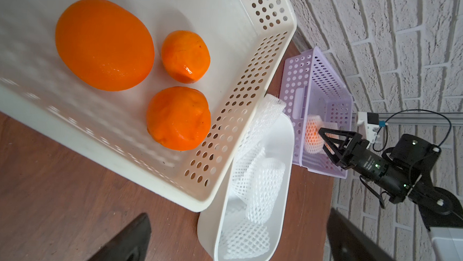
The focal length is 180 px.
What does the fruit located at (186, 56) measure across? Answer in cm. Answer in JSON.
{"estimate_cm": 5.8}

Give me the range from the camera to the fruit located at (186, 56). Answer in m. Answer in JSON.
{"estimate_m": 0.217}

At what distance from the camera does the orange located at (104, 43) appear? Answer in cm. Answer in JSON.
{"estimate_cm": 15.3}

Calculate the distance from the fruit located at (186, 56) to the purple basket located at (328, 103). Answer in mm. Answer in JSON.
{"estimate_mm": 585}

